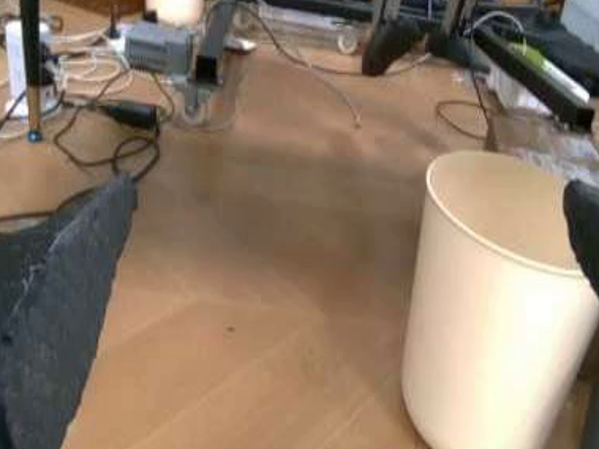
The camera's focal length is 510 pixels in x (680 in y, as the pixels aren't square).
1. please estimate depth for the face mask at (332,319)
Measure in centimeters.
I can't find the face mask in this picture.
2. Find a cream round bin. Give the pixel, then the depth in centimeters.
(497,307), 52.5cm
